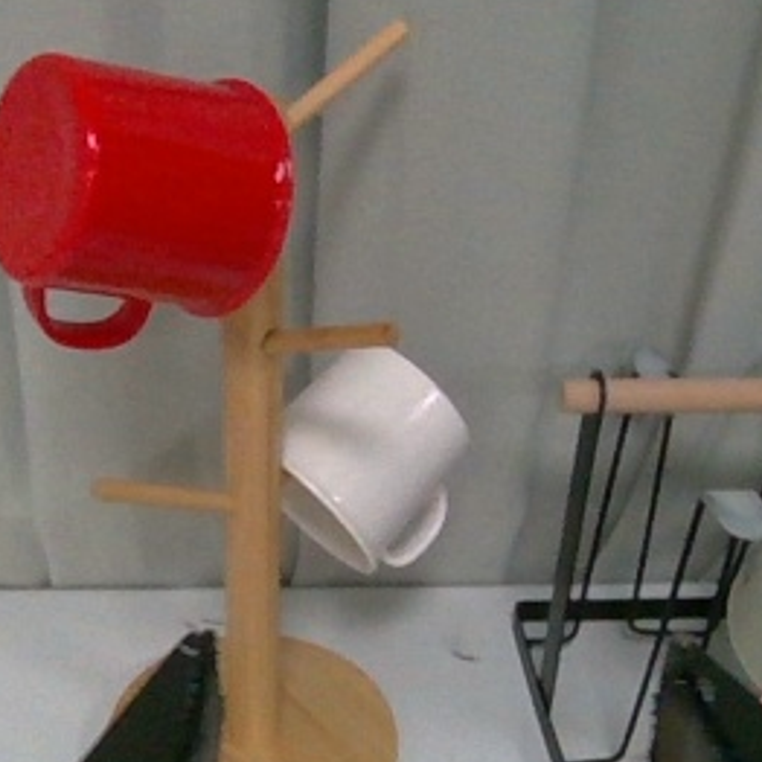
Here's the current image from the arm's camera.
distance the wooden mug tree near (306, 743) and the small white cup near (373, 431)
around 148 millimeters
I need the width of the small white cup near (373, 431).
around 80 millimeters
Estimate depth: the small white cup near (373, 431).
around 442 millimeters
